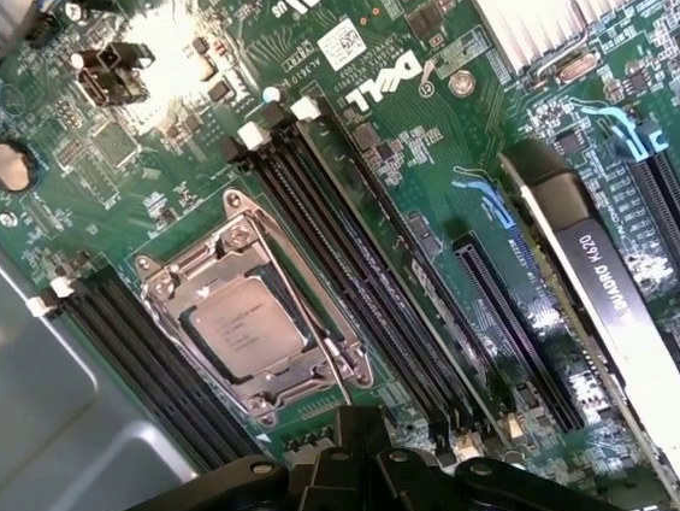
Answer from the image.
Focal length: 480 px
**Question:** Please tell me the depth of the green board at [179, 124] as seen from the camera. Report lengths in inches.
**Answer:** Depth: 7.2 in.

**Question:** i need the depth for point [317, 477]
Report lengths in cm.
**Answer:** 9.3 cm from the camera.

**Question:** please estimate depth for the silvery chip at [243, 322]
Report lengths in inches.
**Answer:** Somewhere near 7.9 in.

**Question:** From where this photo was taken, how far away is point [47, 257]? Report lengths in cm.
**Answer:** The depth is 21.9 cm.

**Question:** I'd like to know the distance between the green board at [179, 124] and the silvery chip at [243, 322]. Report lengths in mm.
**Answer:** 83 mm

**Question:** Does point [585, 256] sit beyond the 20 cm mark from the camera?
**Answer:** no

